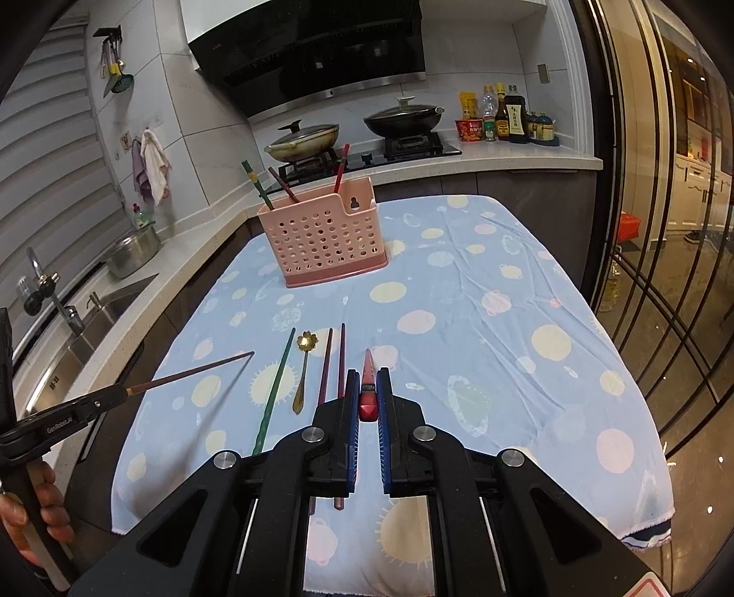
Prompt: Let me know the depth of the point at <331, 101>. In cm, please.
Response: 111.1

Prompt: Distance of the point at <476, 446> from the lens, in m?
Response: 0.218

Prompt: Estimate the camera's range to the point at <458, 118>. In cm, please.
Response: 112.5

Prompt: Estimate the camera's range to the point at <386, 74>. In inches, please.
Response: 37.8

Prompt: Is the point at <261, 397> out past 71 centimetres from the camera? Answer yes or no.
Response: No

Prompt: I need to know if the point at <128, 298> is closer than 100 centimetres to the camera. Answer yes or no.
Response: Yes

